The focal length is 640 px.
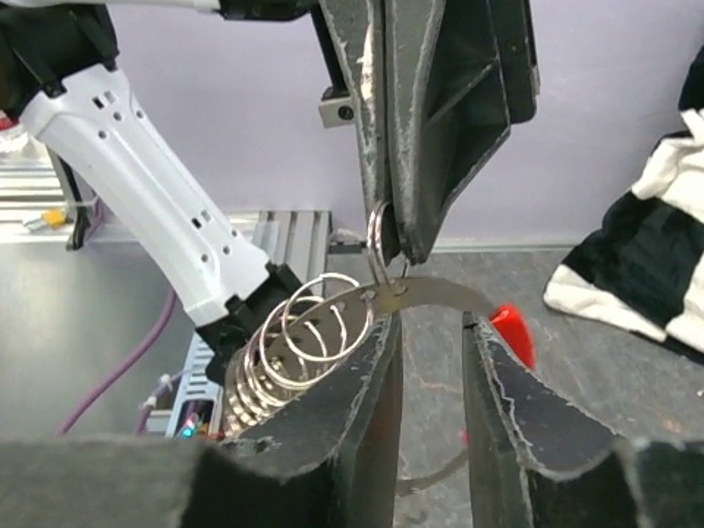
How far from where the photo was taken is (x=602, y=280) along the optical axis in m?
0.69

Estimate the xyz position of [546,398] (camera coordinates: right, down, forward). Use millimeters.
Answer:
(28, 20, 90)

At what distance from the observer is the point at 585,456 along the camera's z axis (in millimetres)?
67

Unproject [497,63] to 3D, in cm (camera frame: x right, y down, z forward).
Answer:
(4.7, -6.4, 19.6)

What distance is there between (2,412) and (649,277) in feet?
2.10

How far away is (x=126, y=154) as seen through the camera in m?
0.47

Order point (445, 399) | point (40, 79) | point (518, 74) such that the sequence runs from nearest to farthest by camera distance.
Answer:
point (518, 74) < point (40, 79) < point (445, 399)

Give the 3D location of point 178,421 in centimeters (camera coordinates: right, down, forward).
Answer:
(-15.3, 14.2, 59.8)

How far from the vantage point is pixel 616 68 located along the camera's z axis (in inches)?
27.62

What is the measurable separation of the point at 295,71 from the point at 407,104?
0.60m

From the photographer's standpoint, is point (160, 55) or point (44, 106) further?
point (160, 55)

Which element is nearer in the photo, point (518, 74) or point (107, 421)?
point (518, 74)

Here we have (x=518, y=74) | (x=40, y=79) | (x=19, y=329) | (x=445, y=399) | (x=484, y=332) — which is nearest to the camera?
(x=484, y=332)

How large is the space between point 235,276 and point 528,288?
14.41 inches

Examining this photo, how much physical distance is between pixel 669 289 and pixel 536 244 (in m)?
0.20

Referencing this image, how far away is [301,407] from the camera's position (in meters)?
0.09

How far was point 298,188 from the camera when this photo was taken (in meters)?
0.83

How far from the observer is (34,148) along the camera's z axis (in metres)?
0.98

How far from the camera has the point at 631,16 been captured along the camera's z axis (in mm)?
665

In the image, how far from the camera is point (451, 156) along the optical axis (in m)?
0.19

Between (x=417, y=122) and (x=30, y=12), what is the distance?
1.203 ft

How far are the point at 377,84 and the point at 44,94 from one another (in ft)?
1.15

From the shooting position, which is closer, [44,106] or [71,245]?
[44,106]
